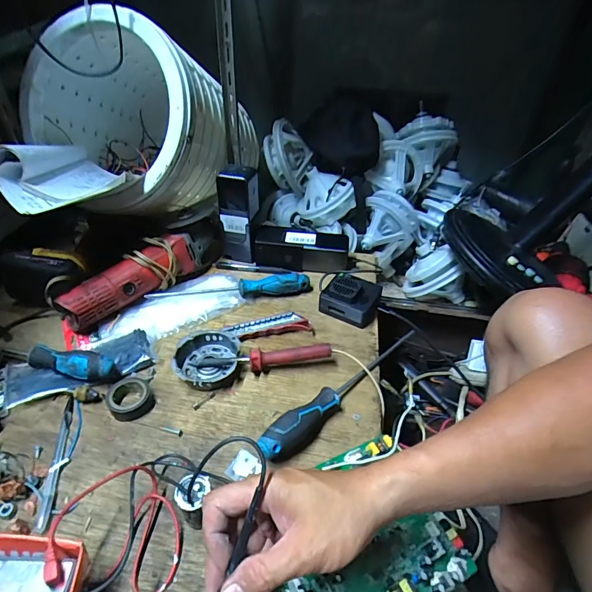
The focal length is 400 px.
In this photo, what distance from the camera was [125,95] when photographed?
762 millimetres

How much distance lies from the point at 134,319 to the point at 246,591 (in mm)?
408

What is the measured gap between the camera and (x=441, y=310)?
719 mm

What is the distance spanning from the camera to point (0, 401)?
18.57 inches

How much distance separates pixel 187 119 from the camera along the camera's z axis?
0.536m

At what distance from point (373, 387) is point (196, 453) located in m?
0.229

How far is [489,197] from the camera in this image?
0.983 metres

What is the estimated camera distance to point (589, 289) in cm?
81.3

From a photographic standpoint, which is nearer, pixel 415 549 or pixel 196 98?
pixel 415 549

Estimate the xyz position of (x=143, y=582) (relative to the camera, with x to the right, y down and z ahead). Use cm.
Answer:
(-13.5, 25.3, 35.0)

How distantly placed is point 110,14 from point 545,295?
653mm

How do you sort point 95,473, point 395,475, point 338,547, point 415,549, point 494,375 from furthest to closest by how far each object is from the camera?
point 494,375 → point 95,473 → point 415,549 → point 395,475 → point 338,547

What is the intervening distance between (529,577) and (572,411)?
0.375 m

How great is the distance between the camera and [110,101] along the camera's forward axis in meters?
0.746

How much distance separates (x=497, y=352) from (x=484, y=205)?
59.8cm

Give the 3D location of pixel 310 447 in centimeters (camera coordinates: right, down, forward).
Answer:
(1.6, 17.2, 45.1)

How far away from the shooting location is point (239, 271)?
26.82 inches

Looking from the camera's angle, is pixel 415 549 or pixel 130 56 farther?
pixel 130 56

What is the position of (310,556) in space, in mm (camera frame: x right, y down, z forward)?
(10, 175, 267)

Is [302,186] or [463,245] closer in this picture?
[463,245]

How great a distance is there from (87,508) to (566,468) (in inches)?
16.93

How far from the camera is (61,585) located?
0.301 m

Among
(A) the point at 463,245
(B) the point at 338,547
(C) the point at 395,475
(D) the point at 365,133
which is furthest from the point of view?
(D) the point at 365,133
